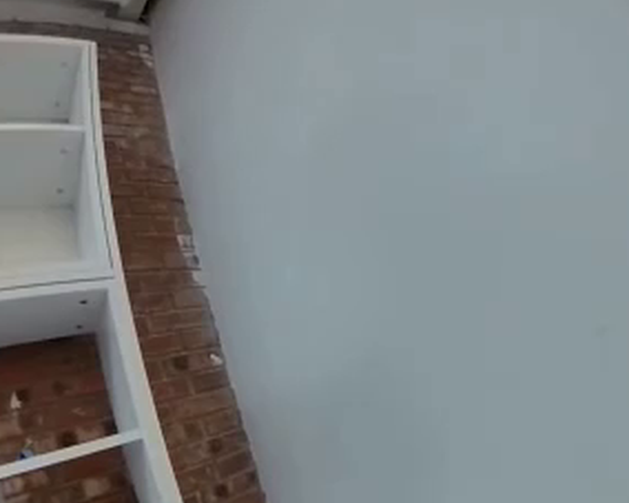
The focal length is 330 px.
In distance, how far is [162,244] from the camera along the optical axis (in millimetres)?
899

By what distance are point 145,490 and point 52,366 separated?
357 mm

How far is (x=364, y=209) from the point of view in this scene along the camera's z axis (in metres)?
0.552

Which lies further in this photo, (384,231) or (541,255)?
(384,231)

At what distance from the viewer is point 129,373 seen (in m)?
0.426

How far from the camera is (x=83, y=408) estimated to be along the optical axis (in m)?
0.561

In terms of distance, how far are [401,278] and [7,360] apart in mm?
781

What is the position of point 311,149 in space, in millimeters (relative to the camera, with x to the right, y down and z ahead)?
(-5, -187, 644)

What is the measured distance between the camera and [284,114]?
2.290 feet

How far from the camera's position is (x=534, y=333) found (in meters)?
0.360

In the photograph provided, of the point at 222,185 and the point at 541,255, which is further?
the point at 222,185

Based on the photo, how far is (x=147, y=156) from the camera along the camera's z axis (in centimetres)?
101.2

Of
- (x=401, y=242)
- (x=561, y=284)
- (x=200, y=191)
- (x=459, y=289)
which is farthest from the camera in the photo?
(x=200, y=191)

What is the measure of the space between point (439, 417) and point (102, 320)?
584mm

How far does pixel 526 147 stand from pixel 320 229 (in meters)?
0.345

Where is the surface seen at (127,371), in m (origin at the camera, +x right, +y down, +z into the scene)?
(-0.278, 0.162, 0.426)

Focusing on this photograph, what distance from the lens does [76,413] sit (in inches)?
21.57

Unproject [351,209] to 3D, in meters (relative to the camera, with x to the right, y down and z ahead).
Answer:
(0.059, -0.069, 0.572)

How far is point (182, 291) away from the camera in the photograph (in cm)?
86.8

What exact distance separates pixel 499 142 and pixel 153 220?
2.768 feet

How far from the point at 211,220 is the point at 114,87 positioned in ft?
2.195

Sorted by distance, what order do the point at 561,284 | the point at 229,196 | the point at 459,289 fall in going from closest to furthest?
1. the point at 561,284
2. the point at 459,289
3. the point at 229,196

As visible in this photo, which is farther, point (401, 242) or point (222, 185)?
point (222, 185)
